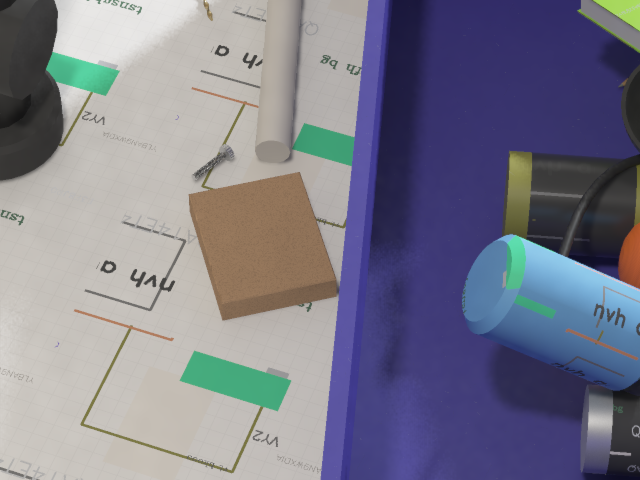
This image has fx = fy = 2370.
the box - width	0.3 ft
